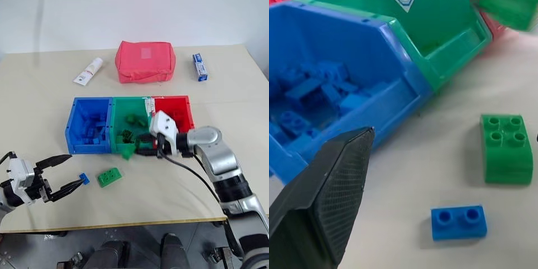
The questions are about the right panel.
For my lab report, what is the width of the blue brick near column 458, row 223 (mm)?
18mm
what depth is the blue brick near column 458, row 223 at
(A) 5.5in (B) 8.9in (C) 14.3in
A
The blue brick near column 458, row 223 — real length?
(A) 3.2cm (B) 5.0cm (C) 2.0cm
A
